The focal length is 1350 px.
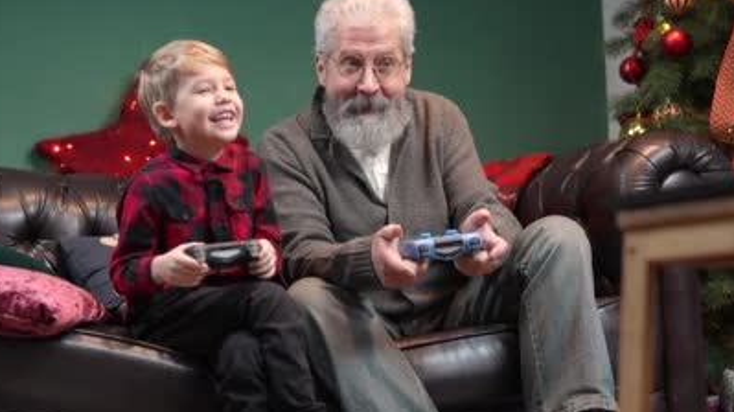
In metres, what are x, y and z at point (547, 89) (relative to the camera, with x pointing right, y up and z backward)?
(0.62, 0.40, -4.73)

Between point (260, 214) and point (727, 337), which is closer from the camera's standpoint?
point (260, 214)

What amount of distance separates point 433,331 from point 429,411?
28 cm

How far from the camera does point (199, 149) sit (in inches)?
97.5

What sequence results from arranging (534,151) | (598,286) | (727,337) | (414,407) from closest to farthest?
(414,407)
(598,286)
(727,337)
(534,151)

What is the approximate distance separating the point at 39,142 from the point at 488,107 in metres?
1.57

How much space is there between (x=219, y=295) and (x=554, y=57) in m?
2.69

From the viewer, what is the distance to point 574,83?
4.80 m

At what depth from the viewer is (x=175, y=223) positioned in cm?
241

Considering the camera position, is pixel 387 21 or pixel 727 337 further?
pixel 727 337

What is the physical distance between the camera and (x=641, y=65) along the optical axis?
4029 millimetres

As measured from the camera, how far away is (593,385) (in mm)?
2377

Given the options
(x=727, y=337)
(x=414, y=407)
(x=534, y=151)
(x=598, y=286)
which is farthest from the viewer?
(x=534, y=151)

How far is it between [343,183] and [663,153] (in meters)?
0.66

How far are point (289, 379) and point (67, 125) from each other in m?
1.81

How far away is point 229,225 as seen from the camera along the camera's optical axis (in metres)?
2.45

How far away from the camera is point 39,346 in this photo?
2295mm

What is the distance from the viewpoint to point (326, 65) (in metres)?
2.77

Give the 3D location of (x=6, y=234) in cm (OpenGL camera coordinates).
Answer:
(-81, -6, -301)

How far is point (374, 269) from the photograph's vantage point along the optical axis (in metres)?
2.38

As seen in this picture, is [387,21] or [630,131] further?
[630,131]

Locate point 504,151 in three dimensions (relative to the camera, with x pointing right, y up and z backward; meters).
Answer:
(0.46, 0.18, -4.60)

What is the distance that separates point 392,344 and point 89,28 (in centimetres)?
189
